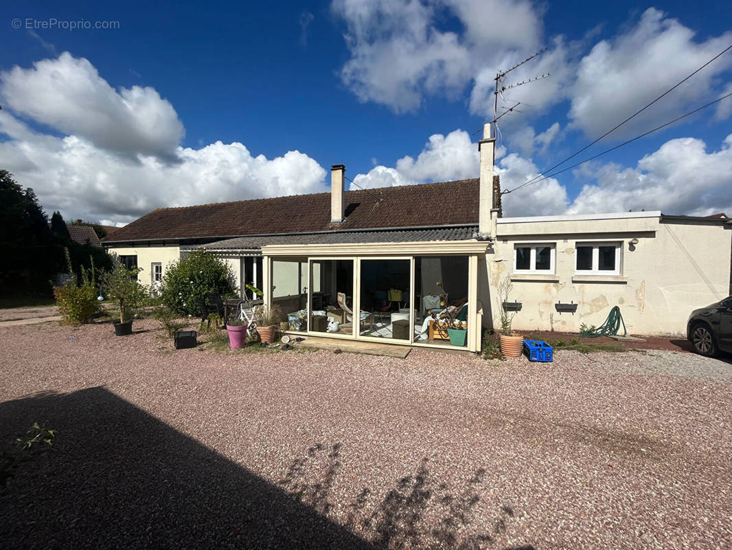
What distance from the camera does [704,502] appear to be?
2.75m

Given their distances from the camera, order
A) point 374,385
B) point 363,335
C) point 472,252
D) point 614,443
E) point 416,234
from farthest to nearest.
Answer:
point 416,234 → point 363,335 → point 472,252 → point 374,385 → point 614,443

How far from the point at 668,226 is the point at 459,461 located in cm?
975

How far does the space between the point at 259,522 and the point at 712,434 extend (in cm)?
529

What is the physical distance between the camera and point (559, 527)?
2.47 metres

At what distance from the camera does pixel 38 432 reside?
12.3 feet

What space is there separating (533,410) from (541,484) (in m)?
1.73

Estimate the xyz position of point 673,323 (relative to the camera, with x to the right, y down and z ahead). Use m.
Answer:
(8.59, 1.35, 8.84)

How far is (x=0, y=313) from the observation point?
43.0ft

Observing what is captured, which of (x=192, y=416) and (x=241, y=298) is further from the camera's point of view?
(x=241, y=298)

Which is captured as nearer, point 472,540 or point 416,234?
point 472,540

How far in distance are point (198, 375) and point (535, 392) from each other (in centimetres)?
591

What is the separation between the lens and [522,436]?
3.80 metres

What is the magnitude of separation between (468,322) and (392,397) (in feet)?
10.1

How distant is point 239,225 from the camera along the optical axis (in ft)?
55.3

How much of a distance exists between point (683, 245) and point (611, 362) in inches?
190

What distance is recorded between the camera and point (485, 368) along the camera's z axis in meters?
6.25

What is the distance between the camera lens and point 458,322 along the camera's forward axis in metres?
7.64

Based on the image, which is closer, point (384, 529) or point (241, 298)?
point (384, 529)

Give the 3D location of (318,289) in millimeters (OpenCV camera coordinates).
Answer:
(-1877, 581, 12445)

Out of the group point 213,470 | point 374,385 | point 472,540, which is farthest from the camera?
point 374,385

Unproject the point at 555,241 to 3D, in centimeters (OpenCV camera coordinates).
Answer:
(577, -101, 962)

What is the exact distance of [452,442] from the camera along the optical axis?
12.0 ft
